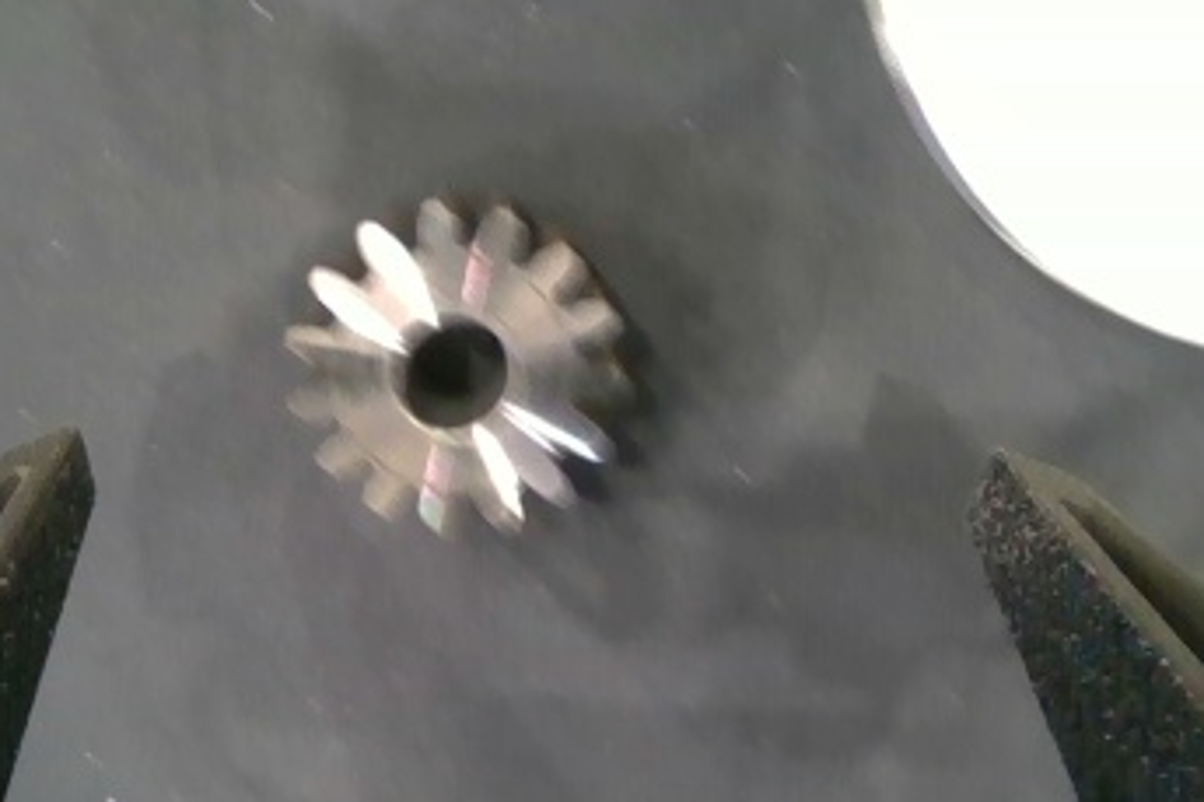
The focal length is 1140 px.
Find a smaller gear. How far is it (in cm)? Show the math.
Pixel: (453, 369)
Endpoints: (309, 365), (617, 365)
Size in pixels = 617 - 309 = 308 px
Actual size ≈ 4.0 cm
Distance = focal length * actual size / size in pixels = 1140 * 4.0 / 308 = 14.8 cm
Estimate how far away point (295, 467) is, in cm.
17.8
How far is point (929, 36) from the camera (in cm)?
14.6
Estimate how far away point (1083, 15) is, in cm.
14.5
